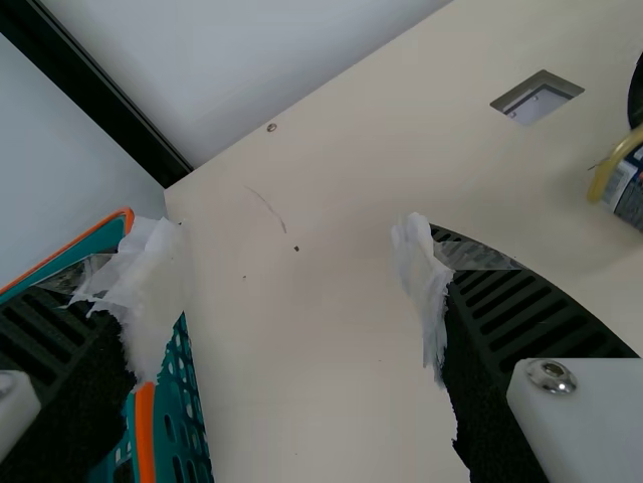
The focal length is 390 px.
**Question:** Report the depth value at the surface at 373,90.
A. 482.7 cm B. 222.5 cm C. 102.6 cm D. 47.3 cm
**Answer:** D. 47.3 cm

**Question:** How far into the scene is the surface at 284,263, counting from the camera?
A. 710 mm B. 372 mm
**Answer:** B. 372 mm

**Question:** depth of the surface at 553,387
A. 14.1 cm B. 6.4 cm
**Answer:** B. 6.4 cm

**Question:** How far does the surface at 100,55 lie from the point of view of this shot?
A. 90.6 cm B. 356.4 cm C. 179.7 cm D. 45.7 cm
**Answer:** D. 45.7 cm

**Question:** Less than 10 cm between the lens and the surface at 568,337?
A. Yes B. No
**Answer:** A. Yes

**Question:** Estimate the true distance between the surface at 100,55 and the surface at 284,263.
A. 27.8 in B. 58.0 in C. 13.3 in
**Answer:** C. 13.3 in

